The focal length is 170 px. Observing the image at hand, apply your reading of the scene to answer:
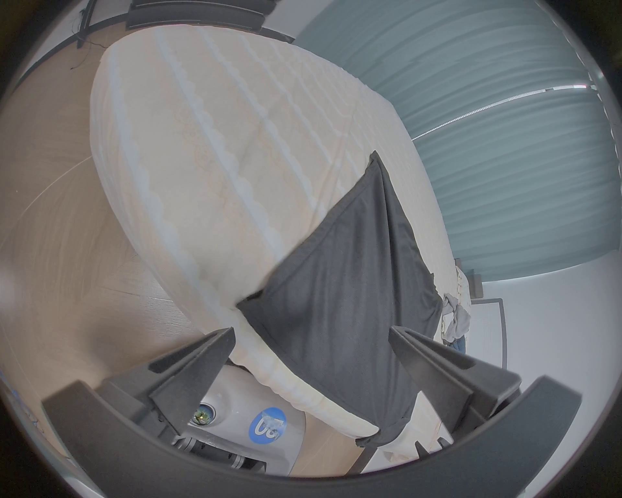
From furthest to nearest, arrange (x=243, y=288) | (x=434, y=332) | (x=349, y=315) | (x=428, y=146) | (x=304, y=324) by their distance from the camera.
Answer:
(x=428, y=146), (x=434, y=332), (x=349, y=315), (x=304, y=324), (x=243, y=288)

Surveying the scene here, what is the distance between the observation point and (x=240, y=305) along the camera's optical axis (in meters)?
0.126

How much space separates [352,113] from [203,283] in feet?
1.567

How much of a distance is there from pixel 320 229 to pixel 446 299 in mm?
844

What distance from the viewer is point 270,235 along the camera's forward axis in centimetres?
15.5

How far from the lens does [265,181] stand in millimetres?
160

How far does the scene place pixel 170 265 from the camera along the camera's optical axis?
0.361ft

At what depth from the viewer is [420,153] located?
1187 mm

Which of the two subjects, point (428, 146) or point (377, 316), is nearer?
point (377, 316)

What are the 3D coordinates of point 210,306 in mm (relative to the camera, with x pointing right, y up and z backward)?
(-80, -46, -119)

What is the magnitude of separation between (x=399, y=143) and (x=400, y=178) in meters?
0.316

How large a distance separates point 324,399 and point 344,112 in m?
0.533

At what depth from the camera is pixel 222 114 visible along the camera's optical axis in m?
0.135

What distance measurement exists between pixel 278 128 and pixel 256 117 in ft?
0.100

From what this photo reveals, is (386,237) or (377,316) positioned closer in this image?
(377,316)

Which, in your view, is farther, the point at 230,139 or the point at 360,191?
the point at 360,191

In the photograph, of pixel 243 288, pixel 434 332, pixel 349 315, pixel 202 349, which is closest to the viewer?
pixel 202 349

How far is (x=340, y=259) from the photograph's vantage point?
205 mm

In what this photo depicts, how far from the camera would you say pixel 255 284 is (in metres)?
0.139

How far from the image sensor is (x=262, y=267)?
0.145 meters

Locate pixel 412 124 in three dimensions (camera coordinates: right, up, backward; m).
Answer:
(0.869, 1.067, -1.089)

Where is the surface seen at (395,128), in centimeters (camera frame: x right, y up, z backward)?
(41.7, 59.3, -66.4)

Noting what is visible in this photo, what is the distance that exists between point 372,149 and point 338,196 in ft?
0.814
